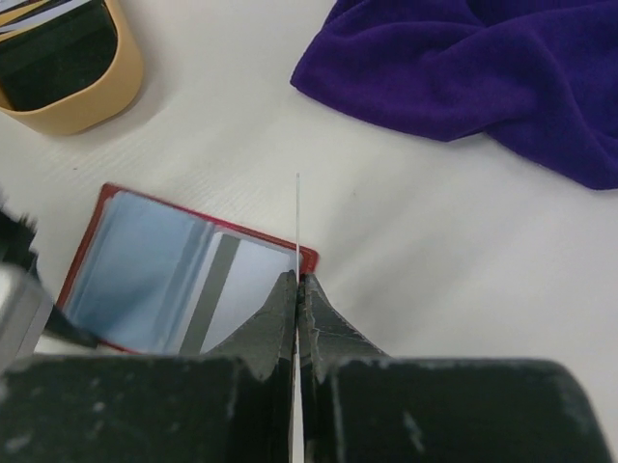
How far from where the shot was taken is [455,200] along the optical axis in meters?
0.285

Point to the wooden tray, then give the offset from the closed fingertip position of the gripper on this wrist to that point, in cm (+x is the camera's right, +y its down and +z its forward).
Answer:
(73,121), offset (-16.0, -9.4, 13.7)

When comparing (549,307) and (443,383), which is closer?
(443,383)

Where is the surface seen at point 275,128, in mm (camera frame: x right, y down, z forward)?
(-24, -74, 300)

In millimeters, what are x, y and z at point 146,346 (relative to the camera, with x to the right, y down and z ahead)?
(-108, 77, 274)

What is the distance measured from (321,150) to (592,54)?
0.625 feet

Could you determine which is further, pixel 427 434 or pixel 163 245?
pixel 163 245

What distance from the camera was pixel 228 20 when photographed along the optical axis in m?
0.319

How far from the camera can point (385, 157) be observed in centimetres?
29.3

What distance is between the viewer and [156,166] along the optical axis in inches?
11.76

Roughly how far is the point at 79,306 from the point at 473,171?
0.285 metres

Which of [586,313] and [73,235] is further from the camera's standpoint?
[73,235]

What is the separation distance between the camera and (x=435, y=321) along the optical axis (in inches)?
10.62

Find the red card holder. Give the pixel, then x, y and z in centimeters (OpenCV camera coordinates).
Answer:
(155, 270), at (-10.2, 2.6, 27.7)

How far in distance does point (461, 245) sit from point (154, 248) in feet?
0.673

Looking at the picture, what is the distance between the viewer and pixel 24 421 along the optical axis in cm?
3.0

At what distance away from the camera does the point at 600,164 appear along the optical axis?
0.263m

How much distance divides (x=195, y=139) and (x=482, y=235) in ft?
0.692

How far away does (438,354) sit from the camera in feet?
0.873
